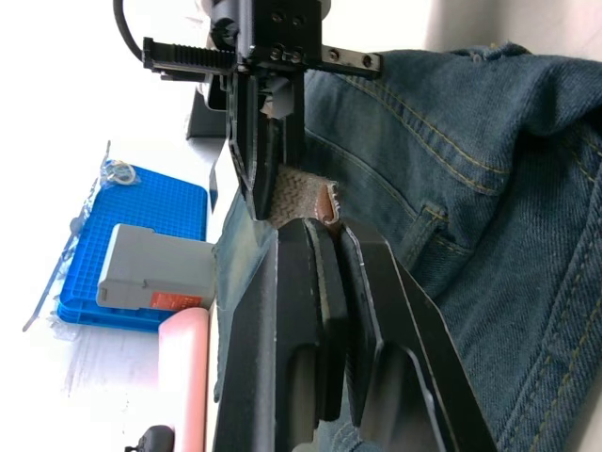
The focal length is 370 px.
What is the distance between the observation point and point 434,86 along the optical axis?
0.164 m

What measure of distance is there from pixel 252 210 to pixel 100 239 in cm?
55.9

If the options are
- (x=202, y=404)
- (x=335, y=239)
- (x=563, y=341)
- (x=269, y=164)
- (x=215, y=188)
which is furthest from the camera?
(x=215, y=188)

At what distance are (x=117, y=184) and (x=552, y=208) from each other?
76.8cm

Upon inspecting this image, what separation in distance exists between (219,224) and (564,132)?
619 millimetres

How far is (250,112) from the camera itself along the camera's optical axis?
0.583 ft

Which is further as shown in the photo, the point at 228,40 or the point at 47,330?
the point at 47,330

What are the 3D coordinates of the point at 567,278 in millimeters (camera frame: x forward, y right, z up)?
(114, 84, -17)

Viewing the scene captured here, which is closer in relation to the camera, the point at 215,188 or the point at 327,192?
the point at 327,192

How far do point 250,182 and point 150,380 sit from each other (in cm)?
55.3

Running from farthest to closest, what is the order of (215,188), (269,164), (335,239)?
1. (215,188)
2. (269,164)
3. (335,239)

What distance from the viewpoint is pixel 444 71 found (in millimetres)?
160

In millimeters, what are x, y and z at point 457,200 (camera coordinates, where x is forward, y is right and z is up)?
(140, 60, 9)

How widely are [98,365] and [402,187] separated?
0.608 meters

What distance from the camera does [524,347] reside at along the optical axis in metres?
0.123

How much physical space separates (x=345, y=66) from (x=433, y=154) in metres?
0.067

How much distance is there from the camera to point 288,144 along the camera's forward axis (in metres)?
0.183

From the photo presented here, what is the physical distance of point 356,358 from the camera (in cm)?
6.4

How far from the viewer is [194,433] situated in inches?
18.34

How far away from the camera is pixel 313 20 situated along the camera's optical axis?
0.172 meters

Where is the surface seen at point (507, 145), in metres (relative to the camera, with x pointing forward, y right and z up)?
(0.121, 0.069, 0.026)

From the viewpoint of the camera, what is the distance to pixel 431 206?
0.153m

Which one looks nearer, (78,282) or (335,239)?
(335,239)
